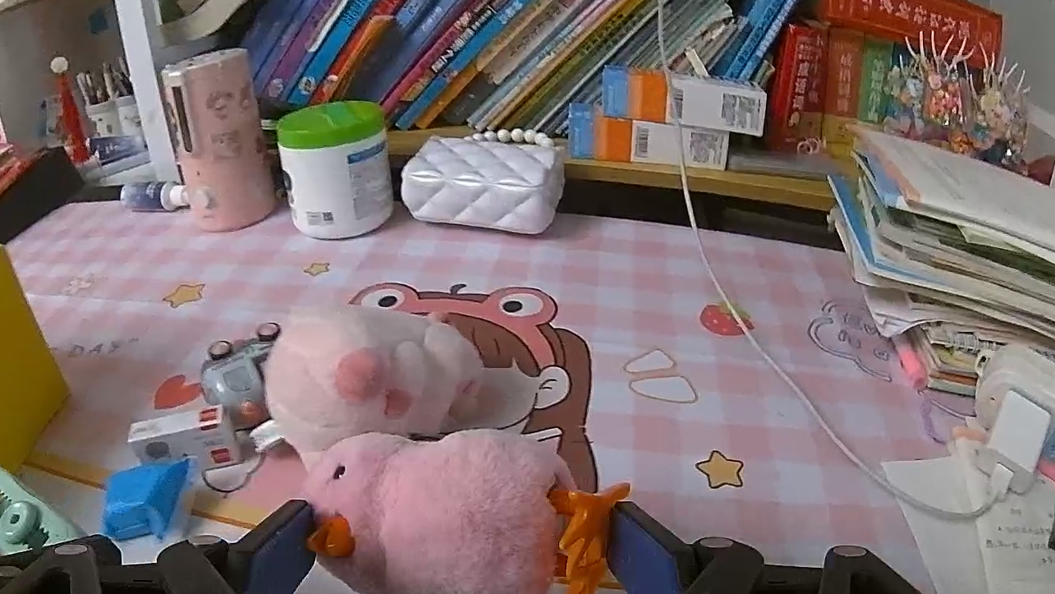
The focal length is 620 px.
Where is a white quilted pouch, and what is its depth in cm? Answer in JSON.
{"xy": [459, 181], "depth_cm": 46.2}
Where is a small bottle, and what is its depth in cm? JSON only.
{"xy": [139, 196], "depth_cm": 58.8}
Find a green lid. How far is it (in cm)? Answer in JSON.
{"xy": [336, 122], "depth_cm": 45.6}
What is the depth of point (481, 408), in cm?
33.4
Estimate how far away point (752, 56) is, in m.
0.463
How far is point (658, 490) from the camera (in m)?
0.281
